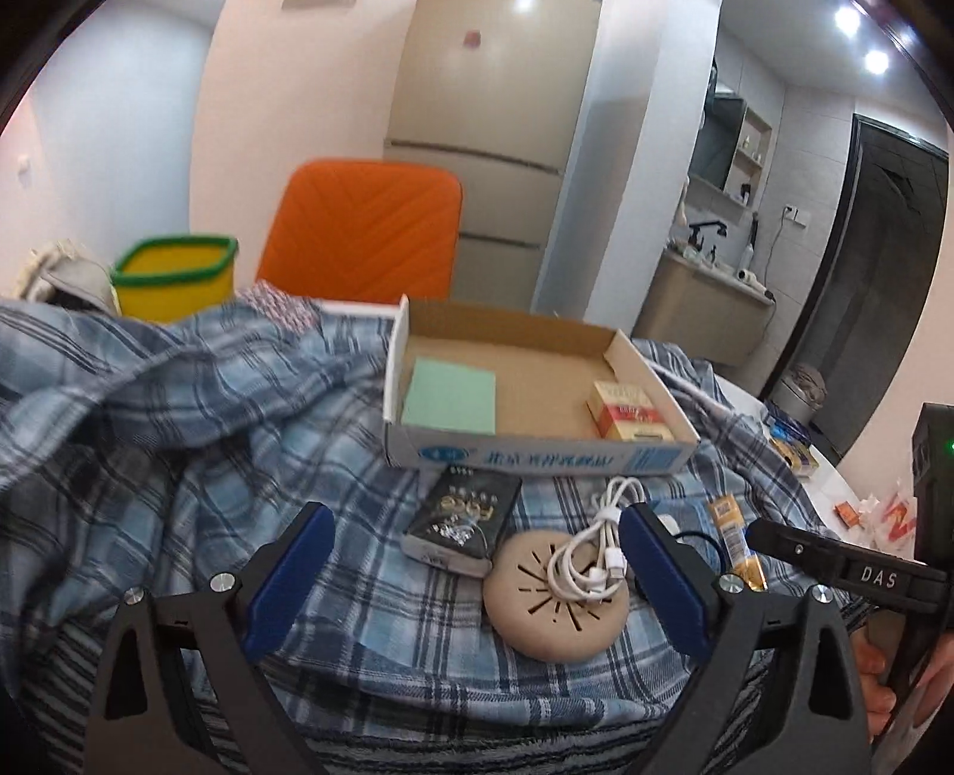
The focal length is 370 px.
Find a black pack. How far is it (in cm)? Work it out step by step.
Location: (462, 519)
Edges: (421, 502), (505, 531)
Apparent span = √((505 − 421)² + (531 − 502)²) = 89 px
Real span ≈ 4.7 cm
Distance from the camera = focal length × real span / apparent span = 370 × 4.7 / 89 = 19.5 cm
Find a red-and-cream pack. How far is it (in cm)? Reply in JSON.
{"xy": [626, 412], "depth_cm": 29.6}
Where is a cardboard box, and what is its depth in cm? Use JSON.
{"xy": [647, 462], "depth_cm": 25.8}
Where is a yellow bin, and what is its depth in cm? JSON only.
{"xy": [173, 281], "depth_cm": 22.6}
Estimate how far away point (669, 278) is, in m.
1.254
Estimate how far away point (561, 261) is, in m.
1.470
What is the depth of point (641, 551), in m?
0.091
